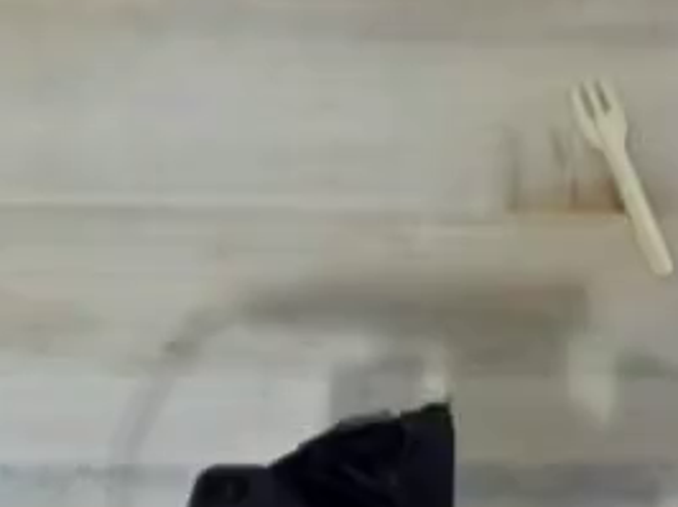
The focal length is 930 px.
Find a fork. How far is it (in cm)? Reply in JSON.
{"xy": [600, 113], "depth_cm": 50.0}
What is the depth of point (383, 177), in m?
0.49
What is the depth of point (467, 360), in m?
0.50
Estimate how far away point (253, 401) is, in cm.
49.1
